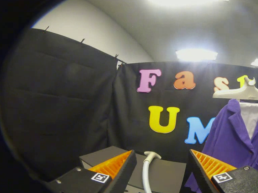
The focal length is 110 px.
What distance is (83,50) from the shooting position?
102.4cm

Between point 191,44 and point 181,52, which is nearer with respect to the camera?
point 191,44

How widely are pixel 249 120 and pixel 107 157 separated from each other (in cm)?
75.2

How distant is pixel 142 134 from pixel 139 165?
60.5 centimetres

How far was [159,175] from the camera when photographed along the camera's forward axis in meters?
0.354

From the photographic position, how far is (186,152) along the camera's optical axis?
32.14 inches

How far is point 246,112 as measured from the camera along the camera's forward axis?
256 millimetres

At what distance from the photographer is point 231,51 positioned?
171.4cm

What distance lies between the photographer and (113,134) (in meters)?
1.147

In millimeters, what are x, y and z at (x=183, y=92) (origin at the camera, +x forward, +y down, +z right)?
(999, -53, 533)

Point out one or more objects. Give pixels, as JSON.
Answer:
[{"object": "white hanger", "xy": [245, 93]}]

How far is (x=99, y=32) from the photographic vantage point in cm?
146.4

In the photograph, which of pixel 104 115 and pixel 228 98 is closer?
pixel 228 98

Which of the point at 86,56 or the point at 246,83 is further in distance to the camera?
the point at 86,56

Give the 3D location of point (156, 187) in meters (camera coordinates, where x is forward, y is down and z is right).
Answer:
(0.268, 0.389, 0.064)

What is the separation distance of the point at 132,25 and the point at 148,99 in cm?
192.5

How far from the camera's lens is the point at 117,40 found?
188.1cm

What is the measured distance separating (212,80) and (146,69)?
0.739 meters
